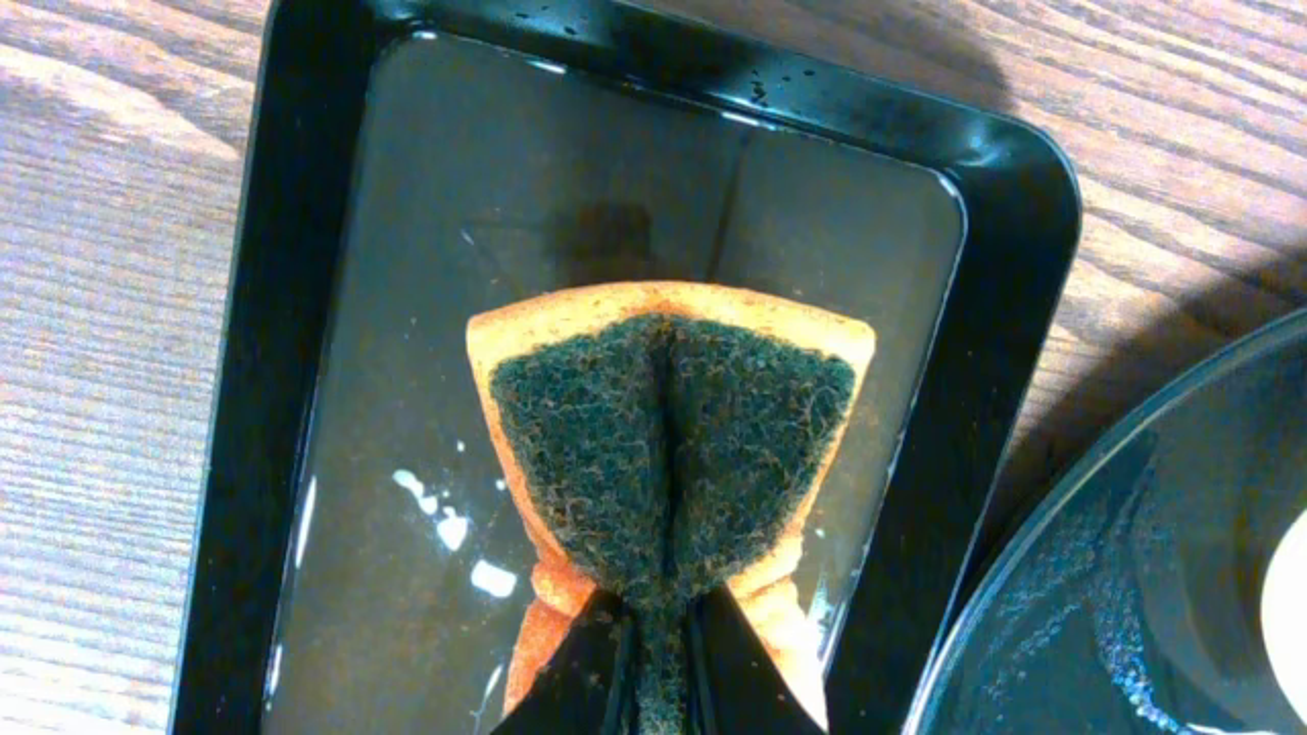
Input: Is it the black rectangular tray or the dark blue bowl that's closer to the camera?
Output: black rectangular tray
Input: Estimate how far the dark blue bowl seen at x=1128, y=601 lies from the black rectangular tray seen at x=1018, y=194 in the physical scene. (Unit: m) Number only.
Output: 0.152
